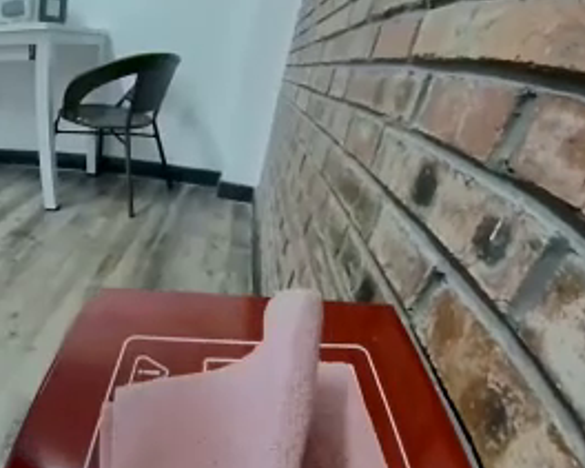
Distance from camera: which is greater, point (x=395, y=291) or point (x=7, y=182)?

The more distant is point (x=7, y=182).

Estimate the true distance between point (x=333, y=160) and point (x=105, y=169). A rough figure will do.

About 6 feet apart.

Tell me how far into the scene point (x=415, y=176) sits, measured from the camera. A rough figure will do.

The depth is 1 foot.

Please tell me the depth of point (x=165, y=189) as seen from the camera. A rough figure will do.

The depth is 6 feet.

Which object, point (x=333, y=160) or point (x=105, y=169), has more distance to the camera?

Probably point (x=105, y=169).

